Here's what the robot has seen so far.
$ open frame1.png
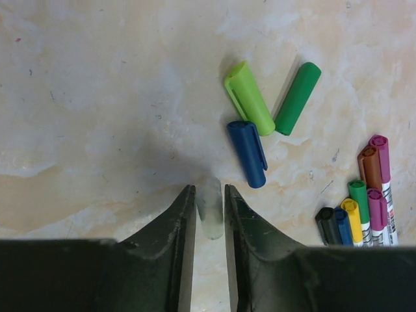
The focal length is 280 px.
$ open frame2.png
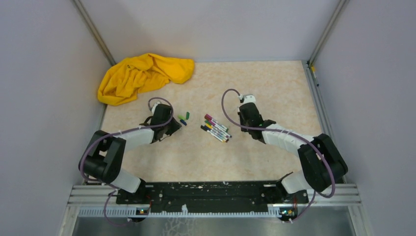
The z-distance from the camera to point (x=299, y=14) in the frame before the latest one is 0.154 meters.
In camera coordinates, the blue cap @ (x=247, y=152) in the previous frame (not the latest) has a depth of 0.151 meters.
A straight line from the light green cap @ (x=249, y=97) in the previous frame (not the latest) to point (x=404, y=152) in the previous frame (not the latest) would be 0.189 meters long.
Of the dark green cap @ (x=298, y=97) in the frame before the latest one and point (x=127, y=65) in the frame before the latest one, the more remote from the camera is the dark green cap @ (x=298, y=97) in the frame before the latest one.
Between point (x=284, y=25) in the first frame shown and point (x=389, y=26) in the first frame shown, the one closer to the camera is point (x=284, y=25) in the first frame shown.
